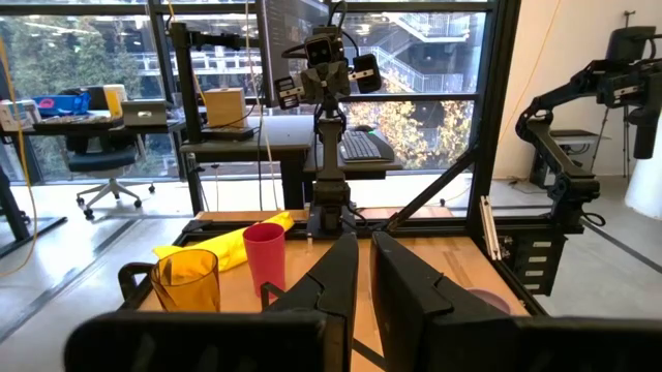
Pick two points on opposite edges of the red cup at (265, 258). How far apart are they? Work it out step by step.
Real size ~ 6.5 cm
Endpoints: (248, 262), (283, 254)
Apparent size = sqrt((283 - 248)**2 + (262 - 254)**2) = 36 px
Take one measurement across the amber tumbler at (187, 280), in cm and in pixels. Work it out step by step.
Real size ~ 8.9 cm
Endpoints: (151, 280), (218, 280)
Apparent size = 218 - 151 = 67 px
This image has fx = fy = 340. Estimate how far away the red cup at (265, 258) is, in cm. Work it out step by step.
Distance = focal length * real size / apparent size = 340 * 6.5 / 36 = 61.4 cm
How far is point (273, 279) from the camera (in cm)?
62.6
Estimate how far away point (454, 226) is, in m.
0.882
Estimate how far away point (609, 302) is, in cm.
186.1
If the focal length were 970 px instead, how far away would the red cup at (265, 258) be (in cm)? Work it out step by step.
Distance = focal length * real size / apparent size = 970 * 6.5 / 36 = 175.1 cm
